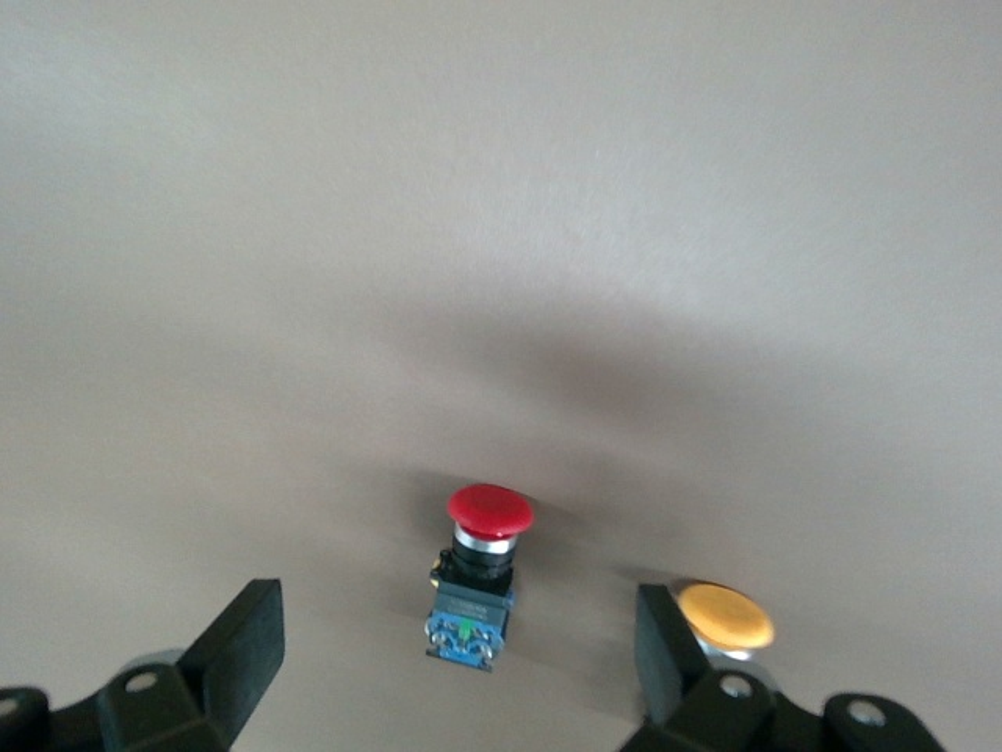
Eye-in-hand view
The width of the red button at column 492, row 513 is 38 mm.
